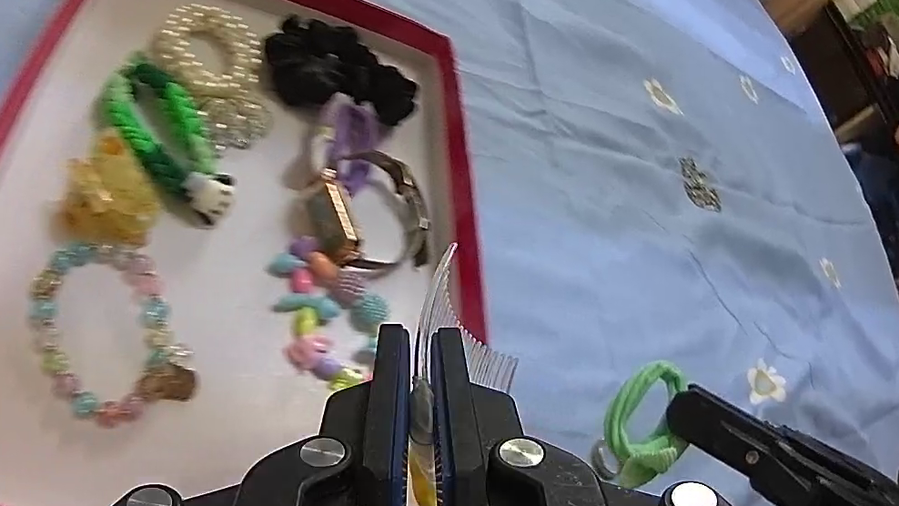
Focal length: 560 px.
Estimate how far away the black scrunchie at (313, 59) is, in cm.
30.2
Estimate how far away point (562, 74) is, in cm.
44.0
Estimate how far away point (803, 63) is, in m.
1.82
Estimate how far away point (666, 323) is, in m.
0.35
